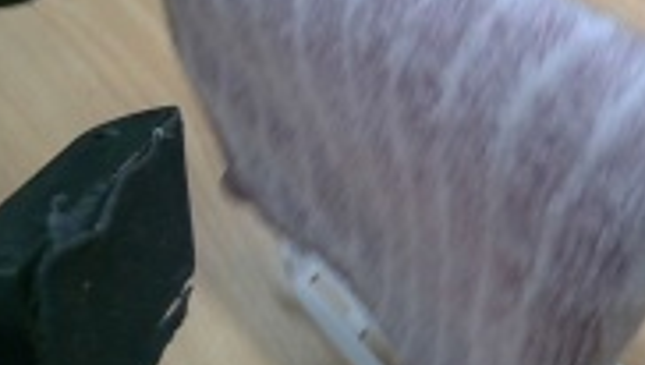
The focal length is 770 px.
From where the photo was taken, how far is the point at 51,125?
0.398 m

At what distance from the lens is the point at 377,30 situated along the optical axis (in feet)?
0.436

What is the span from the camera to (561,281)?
12.0cm

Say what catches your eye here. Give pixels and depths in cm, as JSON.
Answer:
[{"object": "towel", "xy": [455, 143], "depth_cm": 12.7}]

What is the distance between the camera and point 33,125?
0.400 m

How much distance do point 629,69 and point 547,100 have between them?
13 mm

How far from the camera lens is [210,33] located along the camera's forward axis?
0.182 metres

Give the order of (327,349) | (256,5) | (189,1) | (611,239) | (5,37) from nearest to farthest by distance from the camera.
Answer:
(611,239) → (256,5) → (189,1) → (327,349) → (5,37)

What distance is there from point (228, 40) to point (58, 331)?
118mm

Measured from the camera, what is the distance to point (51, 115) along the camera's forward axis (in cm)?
40.2

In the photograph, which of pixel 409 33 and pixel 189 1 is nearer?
pixel 409 33

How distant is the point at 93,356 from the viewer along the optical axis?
0.247 feet

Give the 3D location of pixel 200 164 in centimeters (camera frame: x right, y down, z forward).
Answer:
(-5.4, -0.9, 36.3)

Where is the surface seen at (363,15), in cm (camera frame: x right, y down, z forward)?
(0.7, -2.9, 13.5)

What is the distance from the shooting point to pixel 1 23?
1.469 ft

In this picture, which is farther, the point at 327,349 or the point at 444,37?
the point at 327,349

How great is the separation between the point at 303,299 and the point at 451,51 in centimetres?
20.4

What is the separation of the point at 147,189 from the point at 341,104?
0.076 meters
